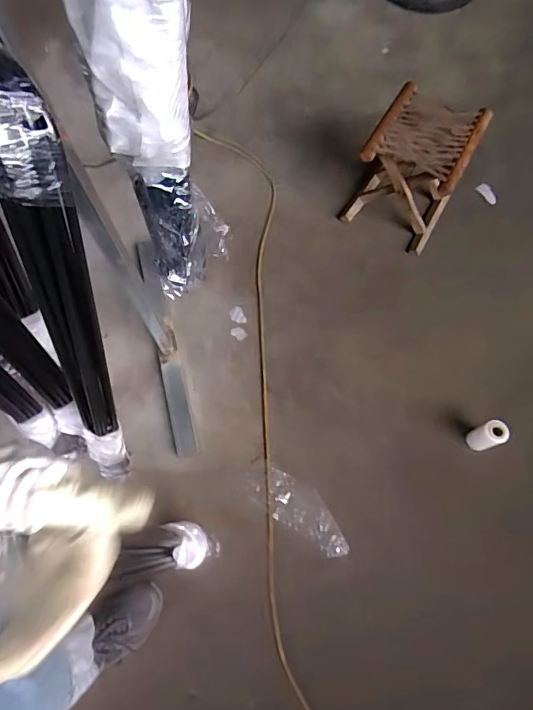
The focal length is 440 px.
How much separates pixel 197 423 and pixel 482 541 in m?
0.692

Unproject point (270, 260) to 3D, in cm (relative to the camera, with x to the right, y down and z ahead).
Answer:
(1.2, -26.1, 120.7)

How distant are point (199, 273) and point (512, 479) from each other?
888 mm

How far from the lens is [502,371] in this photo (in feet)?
3.019

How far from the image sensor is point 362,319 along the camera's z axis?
1116 mm

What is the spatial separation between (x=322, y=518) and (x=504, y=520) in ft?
1.325

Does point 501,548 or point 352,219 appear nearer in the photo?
point 501,548

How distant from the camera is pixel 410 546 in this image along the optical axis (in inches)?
38.44

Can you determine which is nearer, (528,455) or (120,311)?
(528,455)

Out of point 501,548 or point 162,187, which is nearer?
point 162,187

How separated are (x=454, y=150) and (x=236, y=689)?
1.238 m

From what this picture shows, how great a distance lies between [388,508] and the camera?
3.282 ft

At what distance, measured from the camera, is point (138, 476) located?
1003 mm

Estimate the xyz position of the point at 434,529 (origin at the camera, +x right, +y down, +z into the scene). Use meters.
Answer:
(0.379, 0.395, 0.985)

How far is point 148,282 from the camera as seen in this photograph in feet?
3.621

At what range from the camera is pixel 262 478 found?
98.9 centimetres

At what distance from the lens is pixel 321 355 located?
1091 mm

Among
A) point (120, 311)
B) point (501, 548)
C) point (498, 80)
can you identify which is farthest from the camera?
point (498, 80)

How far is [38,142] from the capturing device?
1.070 ft

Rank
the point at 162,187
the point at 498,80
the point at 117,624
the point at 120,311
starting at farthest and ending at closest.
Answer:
the point at 498,80 > the point at 120,311 > the point at 117,624 > the point at 162,187

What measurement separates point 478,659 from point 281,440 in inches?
23.03

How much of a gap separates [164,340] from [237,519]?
451 mm

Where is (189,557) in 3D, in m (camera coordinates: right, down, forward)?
(-0.133, 0.350, 0.755)
